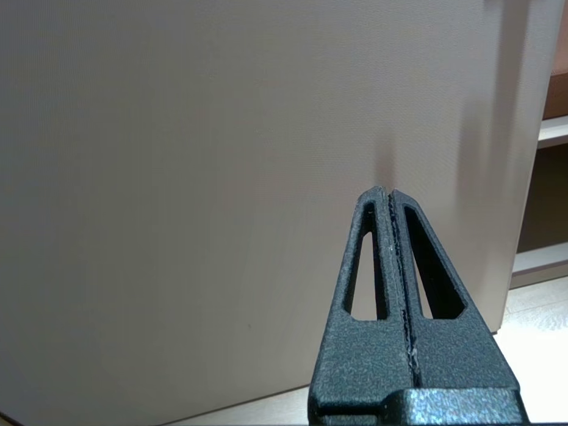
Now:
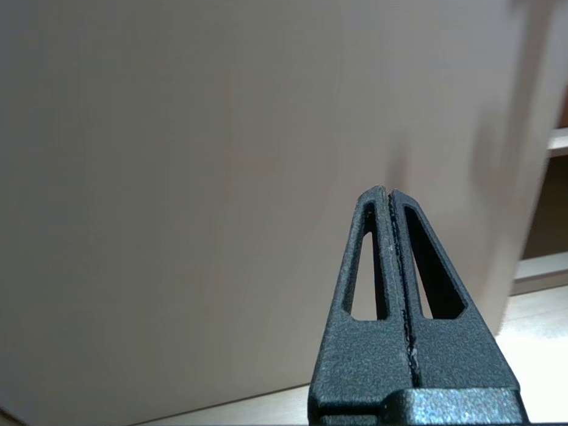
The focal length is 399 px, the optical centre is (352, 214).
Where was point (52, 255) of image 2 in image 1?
[50, 268]
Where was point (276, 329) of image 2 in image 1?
[277, 331]
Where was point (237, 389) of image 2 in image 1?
[242, 391]
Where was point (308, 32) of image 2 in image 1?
[286, 38]
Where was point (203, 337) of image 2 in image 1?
[205, 342]
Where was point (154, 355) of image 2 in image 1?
[157, 361]
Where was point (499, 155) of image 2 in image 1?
[488, 150]
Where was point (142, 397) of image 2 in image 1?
[149, 402]
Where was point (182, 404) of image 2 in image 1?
[189, 409]
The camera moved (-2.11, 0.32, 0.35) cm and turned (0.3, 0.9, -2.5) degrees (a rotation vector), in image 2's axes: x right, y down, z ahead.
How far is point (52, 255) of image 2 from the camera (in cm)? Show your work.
In image 1: (50, 268)
Lens distortion: too large to triangulate
Estimated depth ≈ 51.3 cm
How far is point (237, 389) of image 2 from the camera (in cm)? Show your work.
In image 1: (242, 391)
Lens distortion: small
With the camera's turn undone = (242, 391) rotated by (-0.3, -0.9, 2.5) degrees = (227, 389)
Parallax in x = 227 - 237 = -10 px
Pixels from centre = 227 - 352 = -125 px
Depth = (focal length * move right - pixels from centre * move ahead) / parallax = (399 * (-2.11) - (-125) * 0.35) / (-10) = (-841.89 - (-43.75)) / (-10) = -798.14 / (-10) = 79.8 cm
